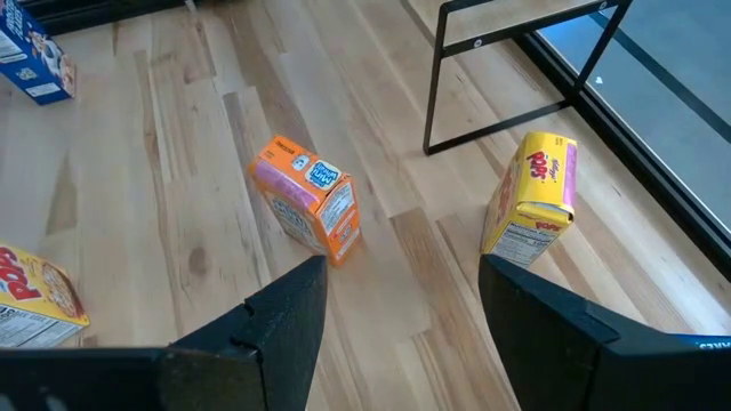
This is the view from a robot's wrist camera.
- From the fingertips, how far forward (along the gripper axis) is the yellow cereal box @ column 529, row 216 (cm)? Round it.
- The along-axis distance from the fingertips to the yellow cereal box @ column 529, row 216 works out to 15 cm.
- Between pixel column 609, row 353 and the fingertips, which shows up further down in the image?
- In the image, pixel column 609, row 353 appears further down.
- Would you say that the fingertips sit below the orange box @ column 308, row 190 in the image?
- Yes.
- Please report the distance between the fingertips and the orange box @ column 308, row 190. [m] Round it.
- The orange box @ column 308, row 190 is located 0.17 m from the end effector's fingertips.
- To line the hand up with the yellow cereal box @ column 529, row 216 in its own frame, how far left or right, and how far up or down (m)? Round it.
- The in-plane displacement from the gripper axis to the yellow cereal box @ column 529, row 216 amounts to 0.10 m to the right and 0.04 m down.
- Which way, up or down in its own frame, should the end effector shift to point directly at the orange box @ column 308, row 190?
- For pointing at the orange box @ column 308, row 190, the required vertical shift in the gripper frame is down.
